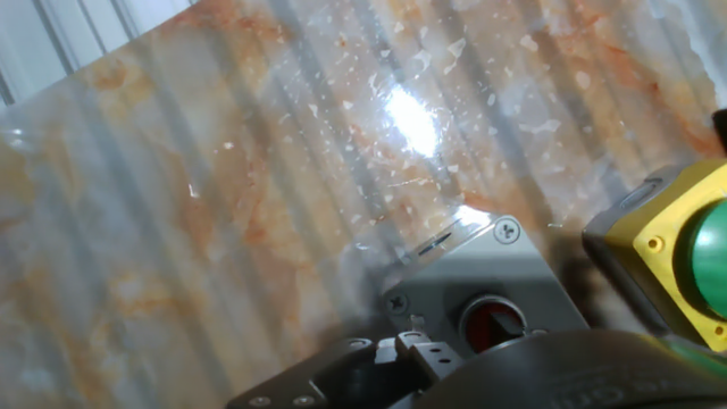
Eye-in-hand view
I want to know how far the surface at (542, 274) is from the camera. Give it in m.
About 0.233 meters.
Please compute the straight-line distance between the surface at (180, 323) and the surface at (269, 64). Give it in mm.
About 173 millimeters.
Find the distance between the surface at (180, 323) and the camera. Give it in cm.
About 32.6 centimeters.
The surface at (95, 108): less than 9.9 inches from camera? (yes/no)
No.
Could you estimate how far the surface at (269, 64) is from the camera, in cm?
About 32.1 centimeters.
